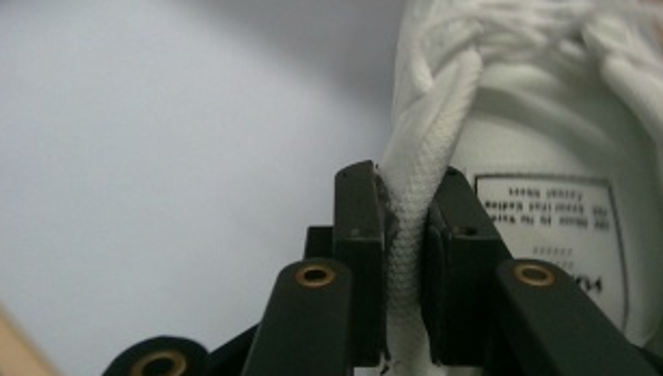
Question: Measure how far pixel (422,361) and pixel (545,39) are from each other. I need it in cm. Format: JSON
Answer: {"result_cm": 8}

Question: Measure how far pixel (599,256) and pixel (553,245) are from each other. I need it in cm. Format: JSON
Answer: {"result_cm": 1}

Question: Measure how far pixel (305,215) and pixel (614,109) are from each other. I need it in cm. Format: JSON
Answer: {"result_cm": 13}

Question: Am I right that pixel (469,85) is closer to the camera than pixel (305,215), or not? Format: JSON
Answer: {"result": true}

